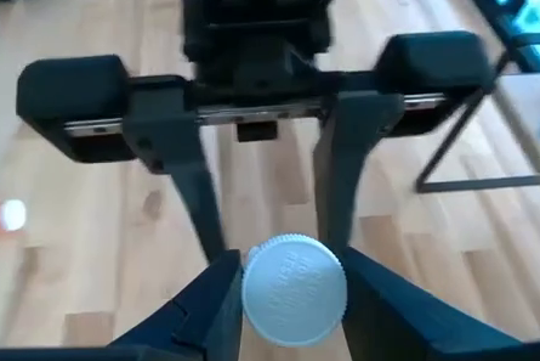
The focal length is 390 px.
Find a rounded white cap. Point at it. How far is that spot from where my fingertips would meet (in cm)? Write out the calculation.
Where the fingertips would meet: at (294, 264), depth ≈ 10.9 cm
Rounded white cap: at (12, 213), depth ≈ 35.0 cm
Forward = object depth − fingertip depth = 35.0 − 10.9 = 24.1 cm
Right of the fingertips ≈ -23.0 cm
Down from the fingertips ≈ -0.4 cm
Distance = √(forward² + right² + down²) = √(24.1² + (-23.0)² + (-0.4)²) = 33.3 cm
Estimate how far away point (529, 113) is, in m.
0.269
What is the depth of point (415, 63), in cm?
17.0
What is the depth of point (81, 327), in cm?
31.5
